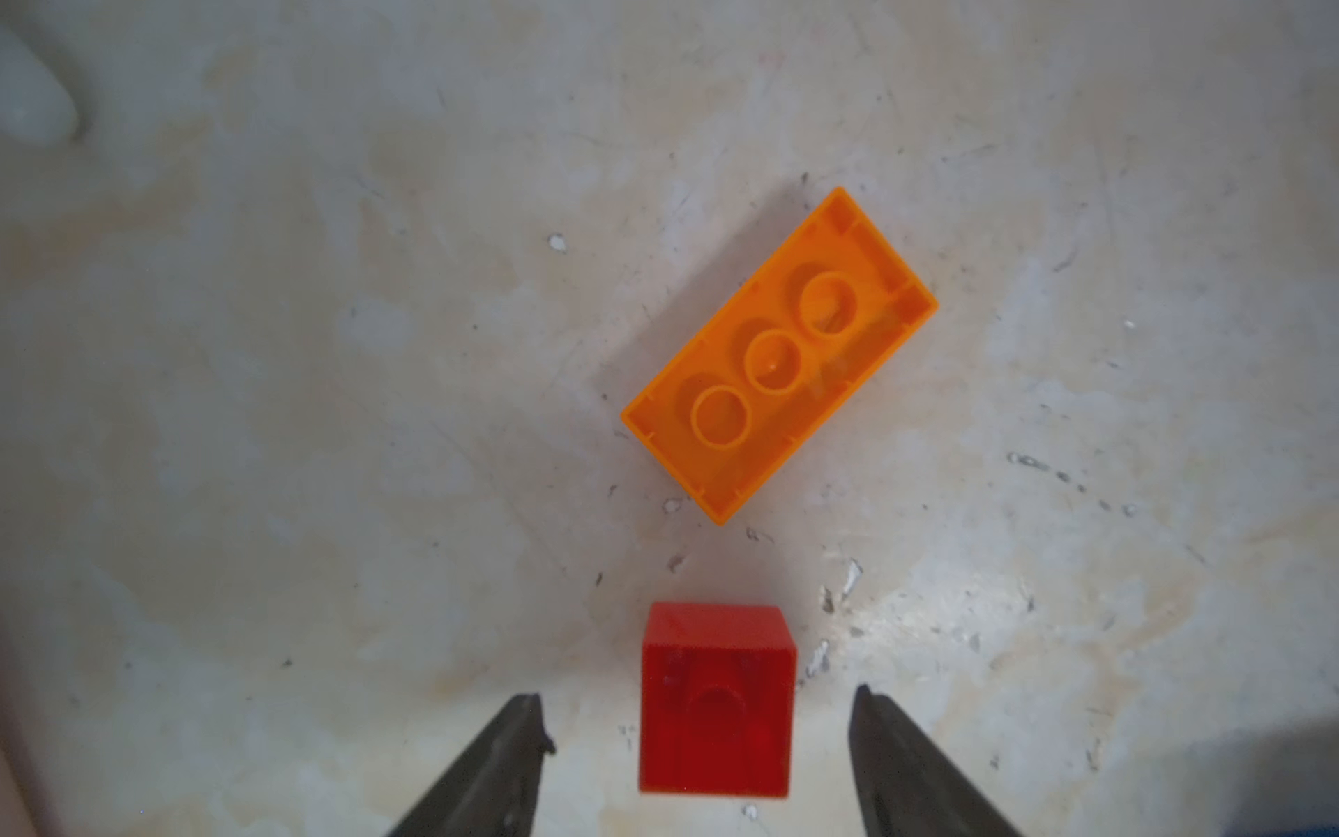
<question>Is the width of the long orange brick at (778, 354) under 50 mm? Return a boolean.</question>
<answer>true</answer>
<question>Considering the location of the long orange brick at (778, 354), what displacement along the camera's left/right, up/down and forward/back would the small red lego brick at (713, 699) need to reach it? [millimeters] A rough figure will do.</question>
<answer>14 right; 67 up; 2 forward</answer>
